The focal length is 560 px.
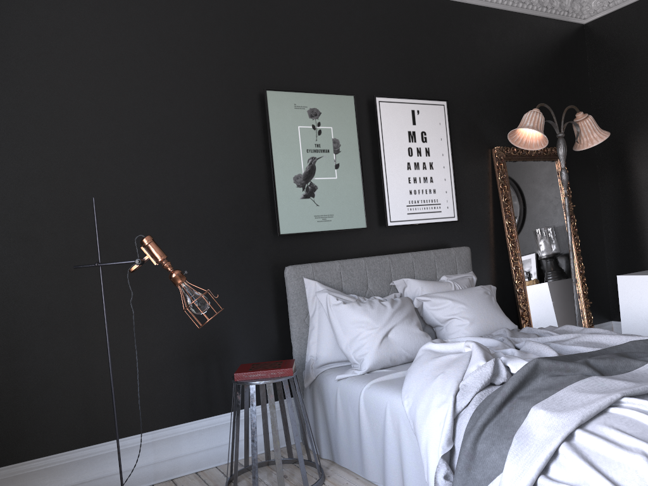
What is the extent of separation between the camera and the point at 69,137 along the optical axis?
136 inches

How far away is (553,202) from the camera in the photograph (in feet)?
18.2

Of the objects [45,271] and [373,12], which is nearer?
[45,271]

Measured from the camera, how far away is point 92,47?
3.55 m

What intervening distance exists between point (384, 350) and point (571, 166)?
3.48m

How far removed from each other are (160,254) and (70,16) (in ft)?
5.65

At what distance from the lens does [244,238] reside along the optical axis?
400cm

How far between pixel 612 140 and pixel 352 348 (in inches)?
157

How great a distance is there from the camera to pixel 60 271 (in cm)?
341

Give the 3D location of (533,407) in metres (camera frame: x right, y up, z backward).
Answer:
(0.84, -0.62, -2.26)

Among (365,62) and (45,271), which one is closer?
(45,271)

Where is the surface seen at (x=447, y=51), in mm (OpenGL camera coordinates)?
(1109, 1816, -5029)

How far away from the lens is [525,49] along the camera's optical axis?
5.54 m

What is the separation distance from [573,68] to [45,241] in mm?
5309

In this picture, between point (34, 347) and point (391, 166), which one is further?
point (391, 166)

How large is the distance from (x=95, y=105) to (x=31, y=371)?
1.67 meters

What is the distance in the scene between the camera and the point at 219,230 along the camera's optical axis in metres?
3.91

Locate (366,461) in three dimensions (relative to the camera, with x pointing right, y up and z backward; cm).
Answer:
(25, -121, -328)

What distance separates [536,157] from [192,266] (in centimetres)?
356

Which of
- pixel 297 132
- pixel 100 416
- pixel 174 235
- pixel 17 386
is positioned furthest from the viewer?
pixel 297 132

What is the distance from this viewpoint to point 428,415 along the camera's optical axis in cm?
268

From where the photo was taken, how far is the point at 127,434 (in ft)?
11.7

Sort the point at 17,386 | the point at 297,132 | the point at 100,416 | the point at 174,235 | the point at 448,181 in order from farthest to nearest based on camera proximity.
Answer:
1. the point at 448,181
2. the point at 297,132
3. the point at 174,235
4. the point at 100,416
5. the point at 17,386
